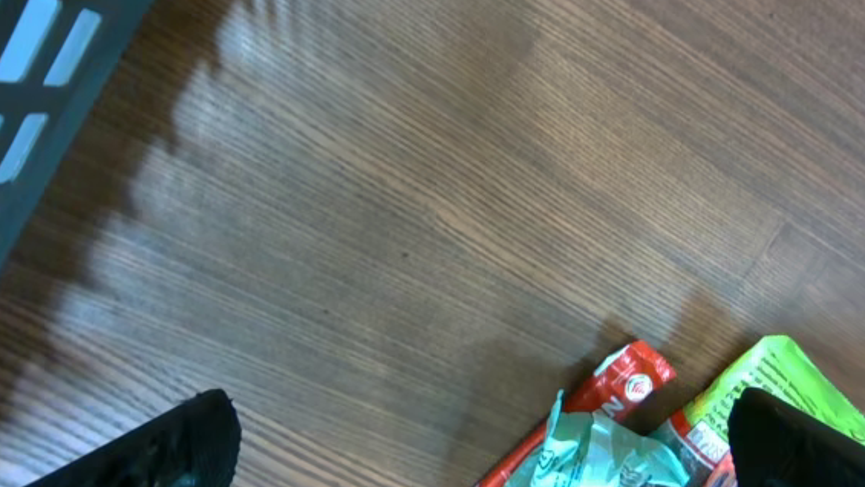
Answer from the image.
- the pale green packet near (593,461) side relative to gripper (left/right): Right
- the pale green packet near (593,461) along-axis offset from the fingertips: 0.08 meters
